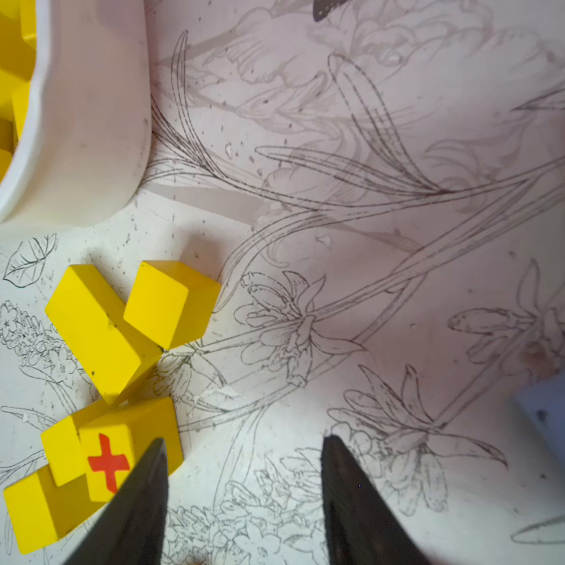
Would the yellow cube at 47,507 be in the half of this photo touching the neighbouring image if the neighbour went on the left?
yes
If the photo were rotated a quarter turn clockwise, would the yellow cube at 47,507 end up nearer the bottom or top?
top
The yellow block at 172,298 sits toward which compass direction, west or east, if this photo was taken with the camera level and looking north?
west
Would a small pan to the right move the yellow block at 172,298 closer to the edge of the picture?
yes
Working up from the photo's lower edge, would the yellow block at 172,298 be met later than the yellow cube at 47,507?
yes
